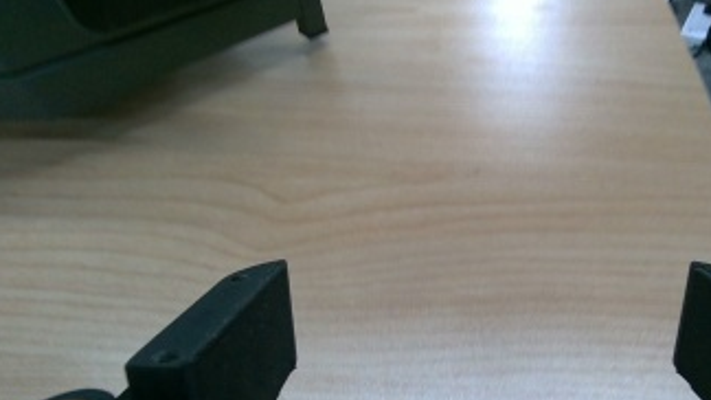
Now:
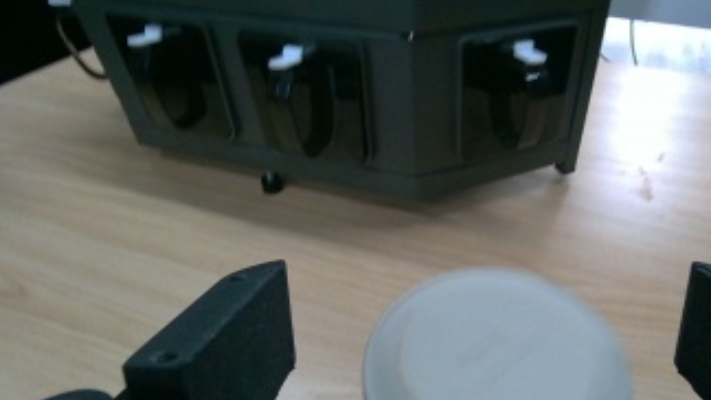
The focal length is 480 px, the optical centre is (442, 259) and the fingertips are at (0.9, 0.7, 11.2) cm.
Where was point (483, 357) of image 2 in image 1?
out of view
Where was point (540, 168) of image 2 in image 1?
[270, 32]
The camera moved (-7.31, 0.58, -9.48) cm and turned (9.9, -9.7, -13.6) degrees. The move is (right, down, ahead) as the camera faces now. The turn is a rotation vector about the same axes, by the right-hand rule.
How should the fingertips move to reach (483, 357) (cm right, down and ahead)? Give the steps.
Match in image 1: out of view, so can't triangulate
Depth by eye ≈ 9.1 cm
Right of the camera = (x - centre x) × depth / focal length = (483 - 442) × 9.1 / 480 = 0.8 cm
Down from the camera = (y - centre y) × depth / focal length = (357 - 259) × 9.1 / 480 = 1.9 cm
From the fingertips = (right, down, depth) - fingertips = (0.8, 1.9, 9.1) - (0.9, 0.7, 11.2) = (-0.1, 1.2, -2.1) cm
Is that point where the fingertips would close? yes
